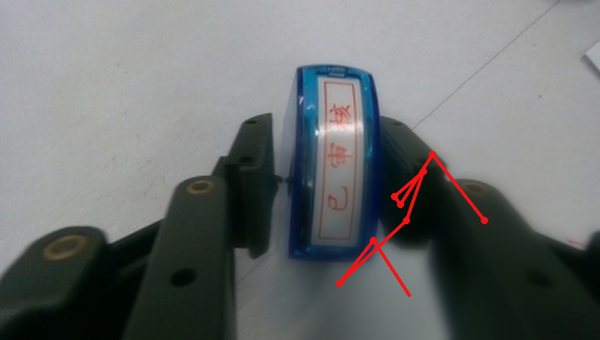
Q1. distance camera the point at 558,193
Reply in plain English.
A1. About 5.1 in from the camera.

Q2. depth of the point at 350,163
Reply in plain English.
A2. It's 2.8 in away.

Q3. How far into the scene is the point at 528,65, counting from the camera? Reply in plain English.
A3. Close to 5.5 in.

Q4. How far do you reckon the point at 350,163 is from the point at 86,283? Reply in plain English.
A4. Around 2.2 in.

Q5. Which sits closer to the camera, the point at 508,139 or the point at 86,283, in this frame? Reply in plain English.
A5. The closer one is the point at 86,283.

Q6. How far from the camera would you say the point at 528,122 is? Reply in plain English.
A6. Its depth is about 5.3 in.

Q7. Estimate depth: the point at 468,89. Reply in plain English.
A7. Around 5.3 in.

